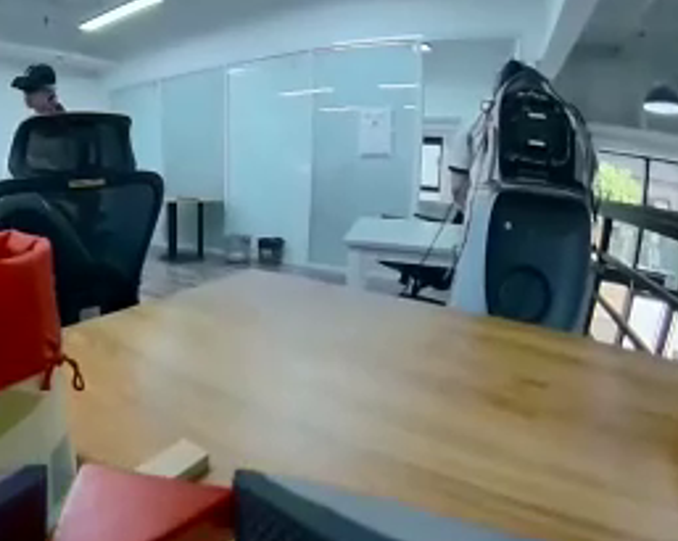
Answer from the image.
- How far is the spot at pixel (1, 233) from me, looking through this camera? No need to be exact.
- 0.2 m.
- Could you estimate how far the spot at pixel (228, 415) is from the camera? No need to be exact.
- 0.4 m.
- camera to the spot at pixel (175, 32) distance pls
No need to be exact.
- 4.5 m.
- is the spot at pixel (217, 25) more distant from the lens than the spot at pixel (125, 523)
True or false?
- True.
